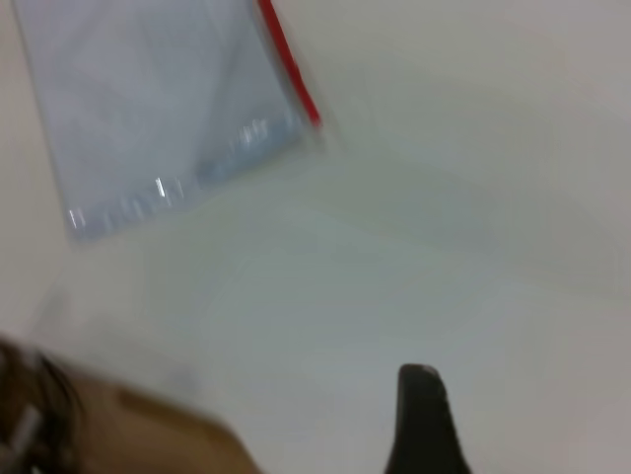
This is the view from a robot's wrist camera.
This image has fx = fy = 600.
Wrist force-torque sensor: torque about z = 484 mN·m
<question>What distance is there between the surface at (50,210) and the bag at pixel (159,108)? Use cm.</question>
<answer>Approx. 13.2 centimeters</answer>
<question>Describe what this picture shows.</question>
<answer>A blurry view of a pale, smooth surface with a clear plastic bag with a red edge at the upper left, a brown object at the lower left and a dark, rounded tip at the bottom.</answer>
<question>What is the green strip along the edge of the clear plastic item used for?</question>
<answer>The strip along that edge is red, not green.</answer>
<question>How far does the surface at (426,160) lie from the point of view of this shot? Use cm.</question>
<answer>Approx. 50.2 centimeters</answer>
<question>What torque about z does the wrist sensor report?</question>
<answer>484 mN·m</answer>
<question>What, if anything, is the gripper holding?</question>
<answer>Nothing can be seen in the gripper's grasp.</answer>
